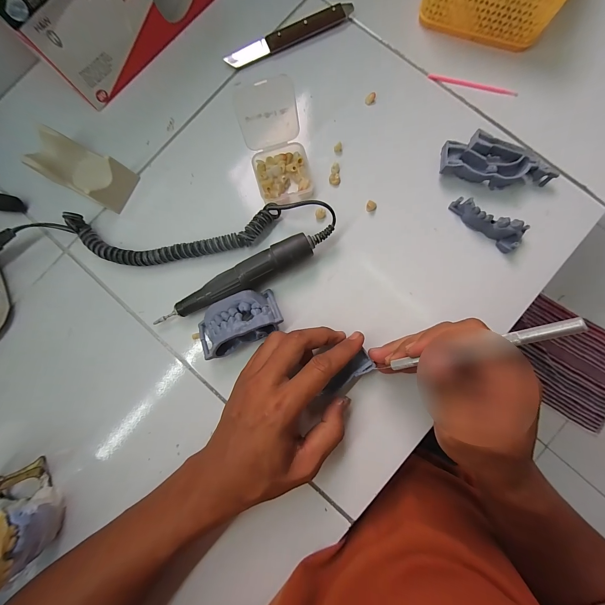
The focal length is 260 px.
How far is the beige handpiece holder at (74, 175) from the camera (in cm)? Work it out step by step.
Opposite edges: (24, 155), (124, 205)
Physical span across the line of sight ≈ 11.5 cm
Span in the image = √((124 - 24)² + (205 - 155)²) = 112 px
Distance = focal length · physical span / span in the image = 260 · 11.5 / 112 = 26.7 cm
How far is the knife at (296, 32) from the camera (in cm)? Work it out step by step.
Opposite edges: (227, 64), (353, 6)
Physical span across the line of sight ≈ 15.4 cm
Span in the image = √((353 - 227)² + (64 - 6)²) = 139 px
Distance = focal length · physical span / span in the image = 260 · 15.4 / 139 = 28.8 cm
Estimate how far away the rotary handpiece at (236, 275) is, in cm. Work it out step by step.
Opposite edges: (154, 324), (310, 238)
Physical span across the line of sight ≈ 17.4 cm
Span in the image = √((310 - 154)² + (324 - 238)²) = 178 px
Distance = focal length · physical span / span in the image = 260 · 17.4 / 178 = 25.4 cm
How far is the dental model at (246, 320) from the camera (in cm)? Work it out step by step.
Opposite edges: (199, 339), (276, 303)
Physical span across the line of sight ≈ 8.2 cm
Span in the image = √((276 - 199)² + (339 - 303)²) = 85 px
Distance = focal length · physical span / span in the image = 260 · 8.2 / 85 = 25.1 cm
